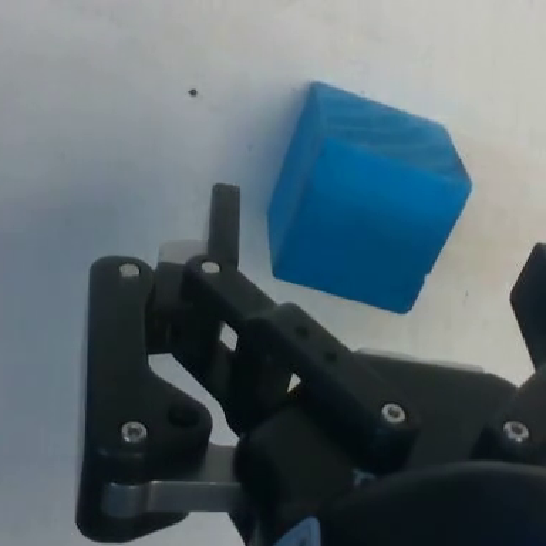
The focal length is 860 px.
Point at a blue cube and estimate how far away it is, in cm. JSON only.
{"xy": [371, 191], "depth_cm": 25.2}
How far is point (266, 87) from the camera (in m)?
0.291
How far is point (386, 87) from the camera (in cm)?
29.2
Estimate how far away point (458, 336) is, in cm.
35.1
